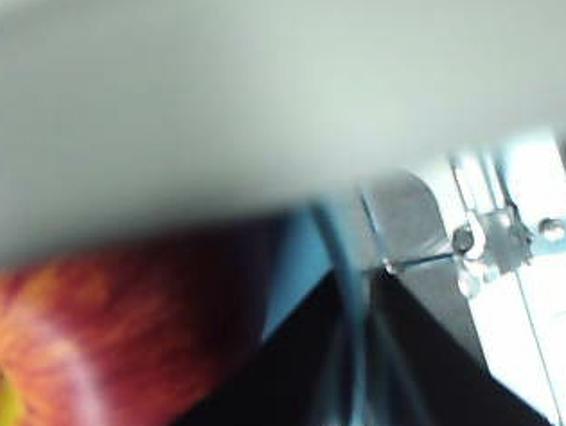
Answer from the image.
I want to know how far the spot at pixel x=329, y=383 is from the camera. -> 0.105 metres
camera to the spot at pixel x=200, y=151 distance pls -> 0.064 metres
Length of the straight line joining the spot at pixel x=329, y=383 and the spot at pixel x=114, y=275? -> 0.035 metres
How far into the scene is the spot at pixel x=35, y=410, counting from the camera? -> 0.123 metres
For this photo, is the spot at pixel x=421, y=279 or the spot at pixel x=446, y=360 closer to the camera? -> the spot at pixel x=446, y=360
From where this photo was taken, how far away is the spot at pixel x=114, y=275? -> 0.119 metres
